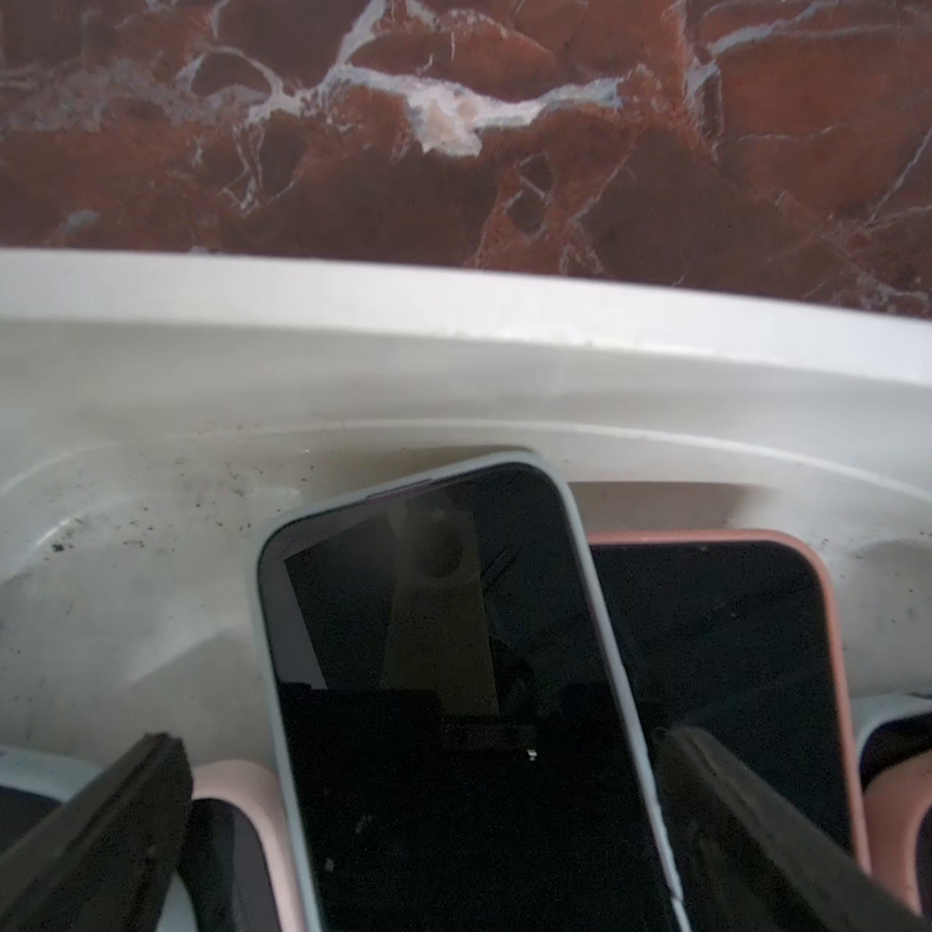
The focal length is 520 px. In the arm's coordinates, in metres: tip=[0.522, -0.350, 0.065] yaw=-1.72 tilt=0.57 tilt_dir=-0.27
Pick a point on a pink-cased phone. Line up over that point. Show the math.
Pink-cased phone: pixel (728, 630)
Going straight down, the gripper lands at: (416, 728)
Gap right in the image: about 0.070 m
Gap up in the image: about 0.018 m
Image right, in the arm's axes = (cos(yaw), sin(yaw)) = (cos(-1.72), sin(-1.72)) = (-0.149, -0.989)
Image up, in the arm's axes = (-sin(yaw), cos(yaw)) = (0.989, -0.149)
Move = gap right * image right + gap up * image up = 0.070 * (-0.149, -0.989) + 0.018 * (0.989, -0.149) = (0.007, -0.072) m
New position = tip + move = (0.522, -0.350) + (0.007, -0.072) = (0.529, -0.422) m
Distance to move = sqrt(0.007^2 + (-0.072)^2) = 0.072 m
Lined up before the move (within 0.02 m)? 0.072 >= 0.02, so no
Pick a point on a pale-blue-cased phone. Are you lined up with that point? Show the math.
Pale-blue-cased phone: pixel (454, 645)
Going straight down, the gripper lands at: (416, 728)
Gap right in the image: about 0.009 m
Gap up in the image: about 0.015 m
Image right, in the arm's axes = (cos(yaw), sin(yaw)) = (cos(-1.72), sin(-1.72)) = (-0.149, -0.989)
Image up, in the arm's axes = (-sin(yaw), cos(yaw)) = (0.989, -0.149)
Move = gap right * image right + gap up * image up = 0.009 * (-0.149, -0.989) + 0.015 * (0.989, -0.149) = (0.013, -0.011) m
New position = tip + move = (0.522, -0.350) + (0.013, -0.011) = (0.535, -0.361) m
Distance to move = sqrt(0.013^2 + (-0.011)^2) = 0.017 m
Lined up (within 0.02 m)? 0.017 < 0.02, so yes
